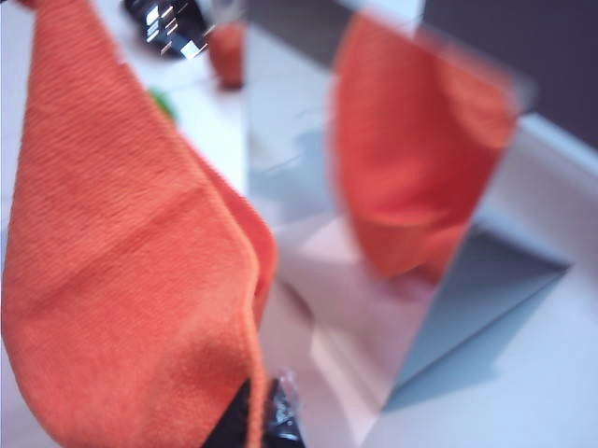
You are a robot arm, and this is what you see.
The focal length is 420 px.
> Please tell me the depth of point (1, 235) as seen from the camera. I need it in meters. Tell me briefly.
Point (1, 235) is at a depth of 0.414 meters.
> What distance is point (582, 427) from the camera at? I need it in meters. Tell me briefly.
The distance from the camera to point (582, 427) is 0.278 meters.
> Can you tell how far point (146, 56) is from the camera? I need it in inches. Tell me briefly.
Seen from the camera, point (146, 56) lies at a depth of 24.7 inches.
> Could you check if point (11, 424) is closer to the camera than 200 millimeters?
no
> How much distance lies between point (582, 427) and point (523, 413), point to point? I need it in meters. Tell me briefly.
The estimated distance from point (523, 413) to point (582, 427) is 0.037 meters.
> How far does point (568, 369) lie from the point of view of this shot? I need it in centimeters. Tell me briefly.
The camera sees point (568, 369) at a depth of 30.3 centimeters.
